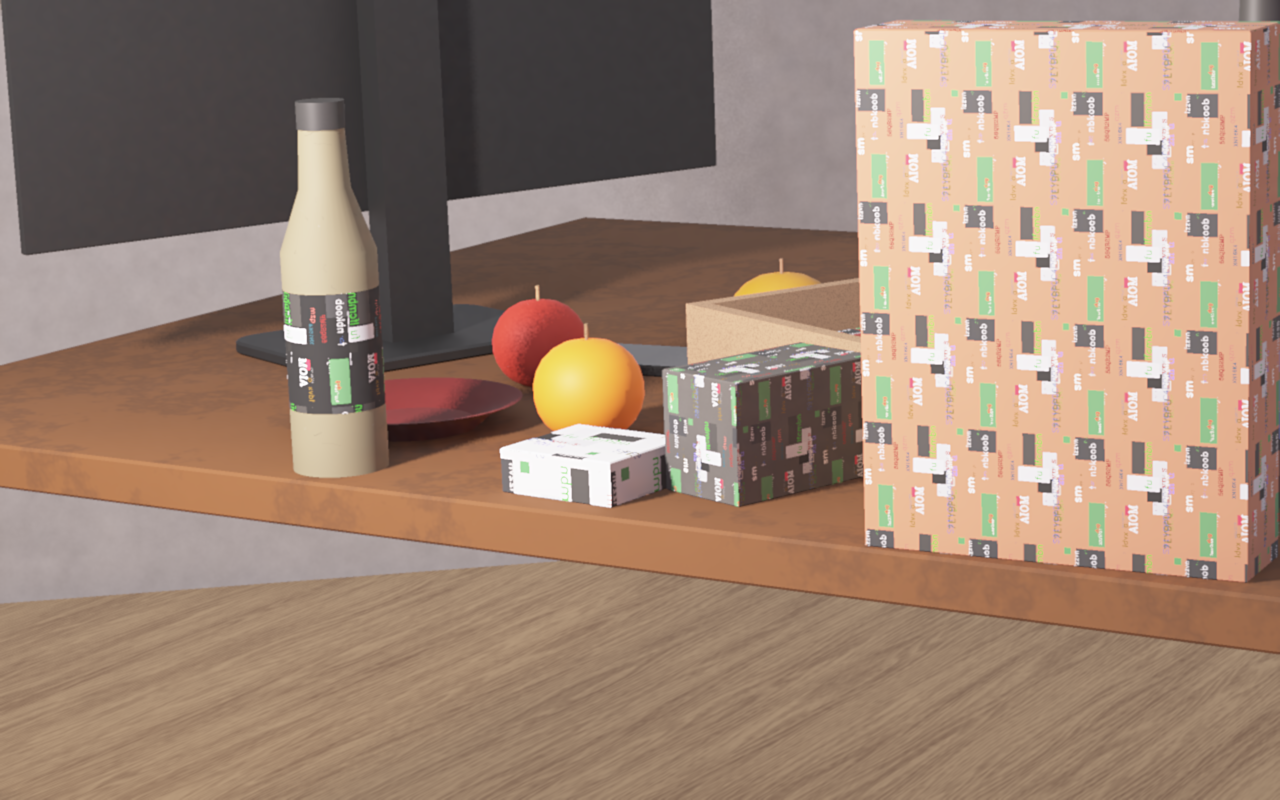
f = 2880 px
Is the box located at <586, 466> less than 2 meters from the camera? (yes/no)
Yes
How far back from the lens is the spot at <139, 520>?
~4.70 meters
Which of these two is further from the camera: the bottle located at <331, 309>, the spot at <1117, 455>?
The bottle located at <331, 309>
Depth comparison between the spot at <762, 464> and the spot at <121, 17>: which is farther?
The spot at <121, 17>
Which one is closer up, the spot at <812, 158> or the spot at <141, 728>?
The spot at <141, 728>
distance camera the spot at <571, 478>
~1.70 meters
